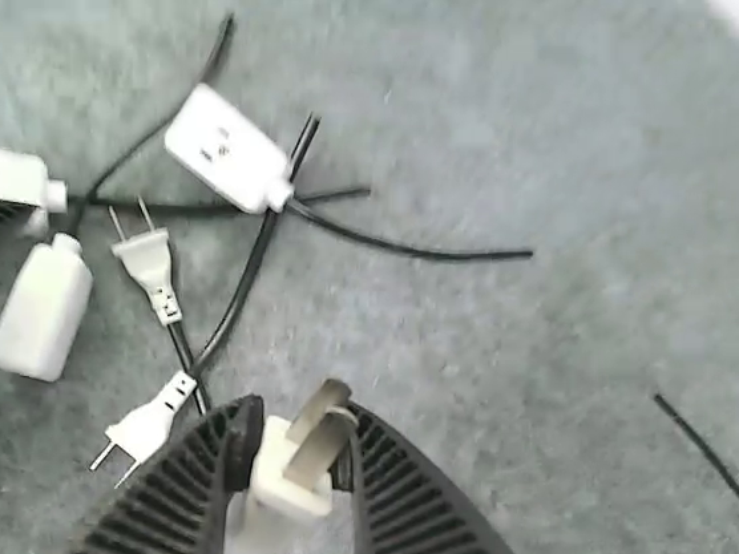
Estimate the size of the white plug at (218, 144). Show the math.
Actual span ≈ 5.8 cm
Opposite edges: (179, 111), (286, 201)
Span in pixels = √((286 − 179)² + (201 − 111)²) = 140 px
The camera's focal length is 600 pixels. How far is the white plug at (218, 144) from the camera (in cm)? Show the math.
Depth = focal length × actual span ÷ span in pixels = 600 × 5.8 ÷ 140 = 24.9 cm
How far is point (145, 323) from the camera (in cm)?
25.9
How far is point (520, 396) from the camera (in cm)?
28.5
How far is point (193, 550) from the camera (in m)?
0.084
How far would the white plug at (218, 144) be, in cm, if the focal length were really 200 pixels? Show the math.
Depth = focal length × actual span ÷ span in pixels = 200 × 5.8 ÷ 140 = 8.3 cm
